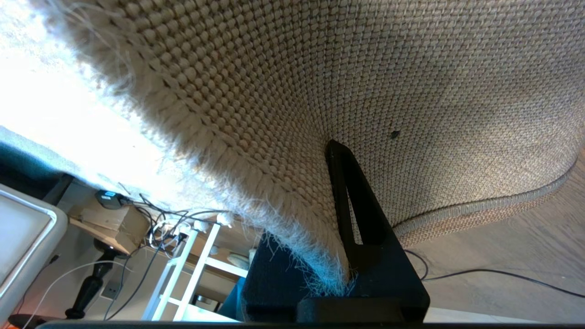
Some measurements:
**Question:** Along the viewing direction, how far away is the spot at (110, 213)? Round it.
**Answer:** approximately 1.1 m

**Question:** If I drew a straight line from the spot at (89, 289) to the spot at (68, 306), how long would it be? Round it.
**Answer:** approximately 0.1 m

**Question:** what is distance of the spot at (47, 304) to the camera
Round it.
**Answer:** approximately 1.4 m

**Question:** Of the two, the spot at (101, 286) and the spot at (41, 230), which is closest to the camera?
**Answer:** the spot at (41, 230)

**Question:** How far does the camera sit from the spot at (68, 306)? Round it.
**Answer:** approximately 1.5 m

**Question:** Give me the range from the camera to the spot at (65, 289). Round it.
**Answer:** approximately 1.4 m

